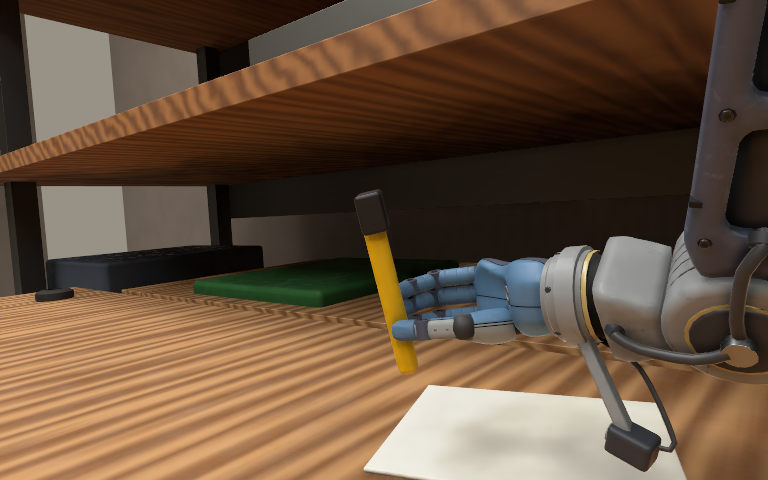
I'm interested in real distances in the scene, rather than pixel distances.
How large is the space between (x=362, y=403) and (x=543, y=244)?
1.71 metres

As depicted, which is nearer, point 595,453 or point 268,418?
point 595,453

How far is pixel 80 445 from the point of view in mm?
447

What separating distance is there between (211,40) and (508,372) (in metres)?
2.40

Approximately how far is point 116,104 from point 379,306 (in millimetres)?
4203

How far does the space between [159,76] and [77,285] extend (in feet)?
8.41

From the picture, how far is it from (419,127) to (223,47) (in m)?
1.88

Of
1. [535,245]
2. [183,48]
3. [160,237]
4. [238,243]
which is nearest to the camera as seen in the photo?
[535,245]

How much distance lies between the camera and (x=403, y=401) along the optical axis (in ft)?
1.66

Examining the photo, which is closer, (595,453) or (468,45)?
(595,453)

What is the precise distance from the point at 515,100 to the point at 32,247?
1.84m

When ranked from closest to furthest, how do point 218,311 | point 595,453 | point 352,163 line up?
point 595,453 → point 218,311 → point 352,163

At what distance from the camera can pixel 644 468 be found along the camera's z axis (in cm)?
28.2

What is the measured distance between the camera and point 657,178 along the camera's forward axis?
1411 mm

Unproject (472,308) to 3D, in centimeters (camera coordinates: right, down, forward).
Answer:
(7.3, 5.6, 40.8)

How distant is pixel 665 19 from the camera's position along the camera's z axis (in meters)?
0.50

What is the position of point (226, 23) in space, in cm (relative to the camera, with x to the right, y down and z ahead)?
(-71.1, -97.7, 224.5)

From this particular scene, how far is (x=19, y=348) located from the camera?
0.82 meters

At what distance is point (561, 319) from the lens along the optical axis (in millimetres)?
305

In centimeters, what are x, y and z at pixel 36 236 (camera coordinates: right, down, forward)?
(-129.7, -1.3, 185.7)

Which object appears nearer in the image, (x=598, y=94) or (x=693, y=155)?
(x=598, y=94)

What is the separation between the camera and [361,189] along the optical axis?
2.10 metres

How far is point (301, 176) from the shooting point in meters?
2.32
